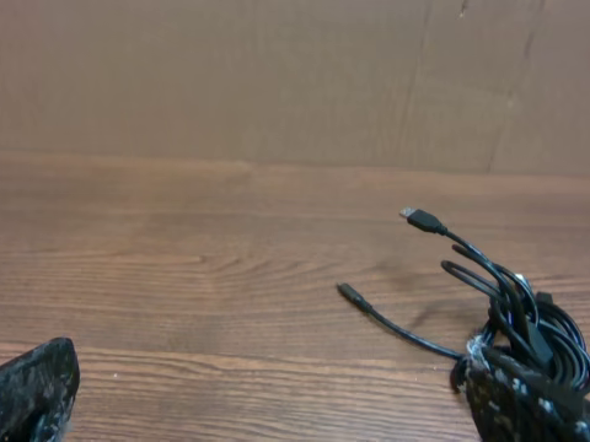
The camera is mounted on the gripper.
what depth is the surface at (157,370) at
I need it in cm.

That's 28.4cm.

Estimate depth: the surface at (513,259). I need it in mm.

430mm.

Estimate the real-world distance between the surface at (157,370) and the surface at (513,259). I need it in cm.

approx 36.7cm

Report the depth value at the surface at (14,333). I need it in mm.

Its depth is about 302mm.

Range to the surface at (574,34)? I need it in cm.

About 53.9cm from the camera.

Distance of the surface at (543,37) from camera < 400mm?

No

